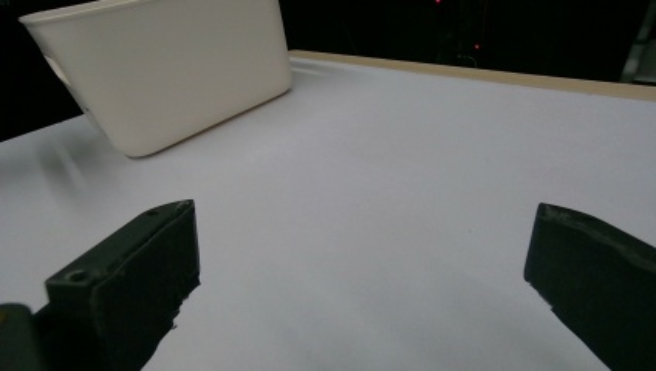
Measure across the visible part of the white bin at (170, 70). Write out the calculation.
Physical size ≈ 24.4 cm
Opposite edges: (69, 88), (286, 47)
Apparent size = √((286 − 69)² + (88 − 47)²) = 221 px
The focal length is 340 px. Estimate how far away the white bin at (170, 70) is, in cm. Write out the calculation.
Depth = focal length × physical size ÷ apparent size = 340 × 24.4 ÷ 221 = 37.5 cm
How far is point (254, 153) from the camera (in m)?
0.345
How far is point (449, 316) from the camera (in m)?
0.168
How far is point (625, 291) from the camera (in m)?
0.066
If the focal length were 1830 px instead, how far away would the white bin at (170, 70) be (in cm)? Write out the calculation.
Depth = focal length × physical size ÷ apparent size = 1830 × 24.4 ÷ 221 = 202.0 cm
